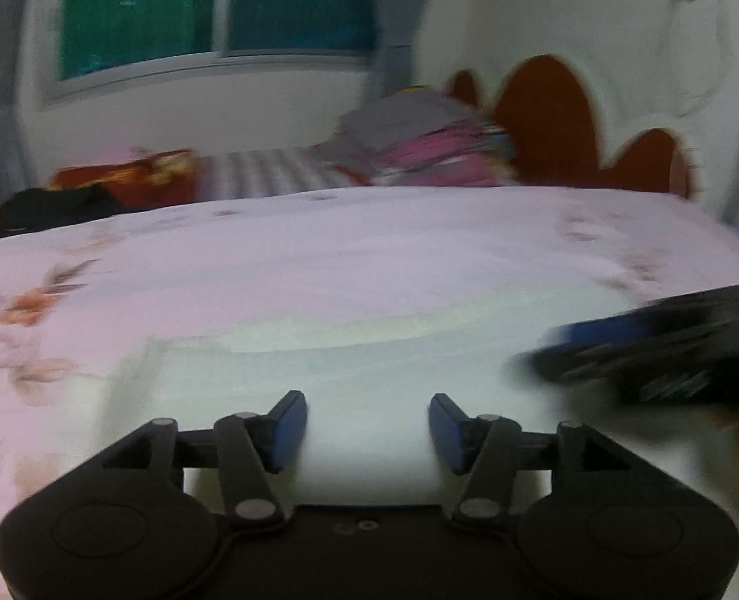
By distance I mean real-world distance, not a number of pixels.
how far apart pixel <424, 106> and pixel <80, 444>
roughly 1.50 m

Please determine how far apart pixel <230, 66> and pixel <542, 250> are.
Estimated: 1.64 m.

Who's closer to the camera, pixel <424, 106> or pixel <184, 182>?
Going with pixel <184, 182>.

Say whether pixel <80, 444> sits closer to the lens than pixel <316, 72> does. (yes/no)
yes

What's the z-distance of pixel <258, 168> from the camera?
Roughly 1.35 m.

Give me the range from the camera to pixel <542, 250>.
Somewhere near 0.34 m.

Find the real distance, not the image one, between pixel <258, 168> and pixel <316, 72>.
About 0.61 m, straight-line.

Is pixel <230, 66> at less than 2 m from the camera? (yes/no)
yes

